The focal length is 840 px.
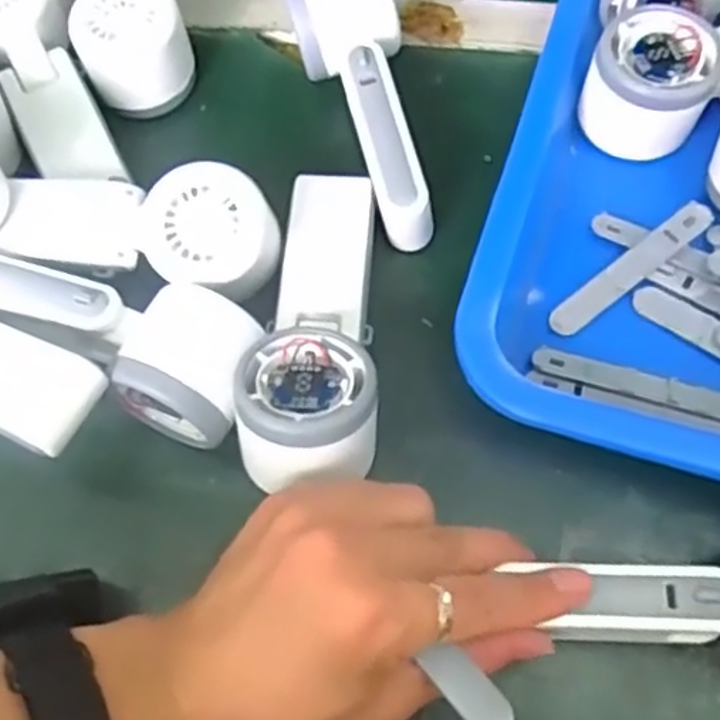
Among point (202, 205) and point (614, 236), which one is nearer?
point (202, 205)

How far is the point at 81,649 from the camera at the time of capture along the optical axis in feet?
0.930

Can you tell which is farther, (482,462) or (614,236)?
(614,236)

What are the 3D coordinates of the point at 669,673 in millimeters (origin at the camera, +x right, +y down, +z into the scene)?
(120, 122, 335)

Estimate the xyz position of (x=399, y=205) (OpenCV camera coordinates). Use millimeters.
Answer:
(18, -72, 388)

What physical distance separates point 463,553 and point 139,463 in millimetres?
162

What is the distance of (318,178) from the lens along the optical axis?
1.384 feet

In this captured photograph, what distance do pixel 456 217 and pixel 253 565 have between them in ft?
0.713

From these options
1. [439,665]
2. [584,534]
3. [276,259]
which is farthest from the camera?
[276,259]

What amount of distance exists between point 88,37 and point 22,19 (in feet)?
0.157

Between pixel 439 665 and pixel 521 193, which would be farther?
pixel 521 193

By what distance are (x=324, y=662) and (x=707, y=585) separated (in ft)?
0.465

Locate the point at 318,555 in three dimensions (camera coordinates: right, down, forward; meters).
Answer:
(-0.014, 0.064, 0.277)

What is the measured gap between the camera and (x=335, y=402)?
33.2 cm

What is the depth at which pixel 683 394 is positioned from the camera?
0.381m

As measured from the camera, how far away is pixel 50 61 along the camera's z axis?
45.1 cm

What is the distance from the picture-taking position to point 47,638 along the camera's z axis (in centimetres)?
28.8

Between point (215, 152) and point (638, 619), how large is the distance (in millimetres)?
328

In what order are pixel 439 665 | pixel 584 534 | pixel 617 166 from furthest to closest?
pixel 617 166
pixel 584 534
pixel 439 665

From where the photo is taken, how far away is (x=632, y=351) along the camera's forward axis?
1.291 feet

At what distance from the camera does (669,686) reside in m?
0.334

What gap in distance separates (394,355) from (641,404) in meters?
0.113

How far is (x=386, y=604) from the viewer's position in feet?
0.879
